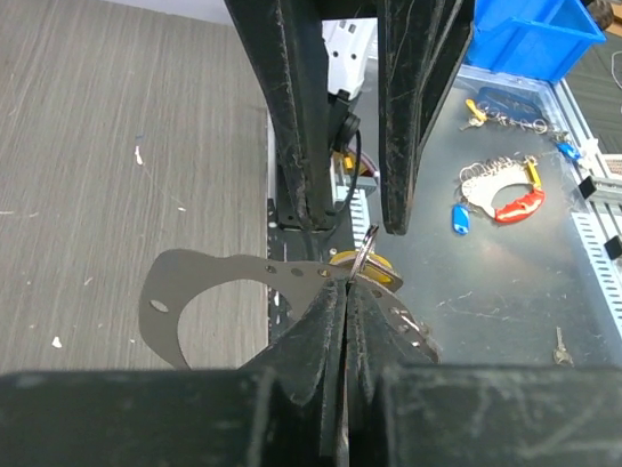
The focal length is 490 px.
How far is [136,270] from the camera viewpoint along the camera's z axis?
1.697ft

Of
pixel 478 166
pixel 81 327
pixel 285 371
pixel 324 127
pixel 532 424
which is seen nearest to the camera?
pixel 532 424

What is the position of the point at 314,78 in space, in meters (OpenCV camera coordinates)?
(0.001, -0.046, 0.145)

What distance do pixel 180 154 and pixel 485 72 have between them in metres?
0.584

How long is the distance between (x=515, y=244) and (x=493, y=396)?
2.245ft

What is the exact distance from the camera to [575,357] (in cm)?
58.1

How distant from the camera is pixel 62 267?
1.643 feet

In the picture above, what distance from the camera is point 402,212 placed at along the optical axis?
0.453 feet

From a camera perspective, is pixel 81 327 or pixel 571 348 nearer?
pixel 81 327

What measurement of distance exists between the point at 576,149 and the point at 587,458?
2.982 ft

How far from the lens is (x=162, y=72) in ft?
2.235

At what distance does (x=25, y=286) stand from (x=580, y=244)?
69.5 cm

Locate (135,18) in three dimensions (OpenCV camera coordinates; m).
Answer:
(-0.252, -0.310, 0.728)

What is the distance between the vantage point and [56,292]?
1.593ft

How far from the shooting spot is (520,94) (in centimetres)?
86.9

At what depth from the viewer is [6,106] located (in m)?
0.590

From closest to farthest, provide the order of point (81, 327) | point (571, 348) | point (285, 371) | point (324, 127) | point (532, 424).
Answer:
1. point (532, 424)
2. point (285, 371)
3. point (324, 127)
4. point (81, 327)
5. point (571, 348)

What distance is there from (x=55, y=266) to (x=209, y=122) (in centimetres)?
26.0

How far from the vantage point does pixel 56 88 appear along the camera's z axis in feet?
2.038

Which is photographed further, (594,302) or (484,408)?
(594,302)

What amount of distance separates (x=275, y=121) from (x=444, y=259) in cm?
52.0

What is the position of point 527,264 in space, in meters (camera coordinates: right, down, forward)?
(0.295, 0.042, 0.647)
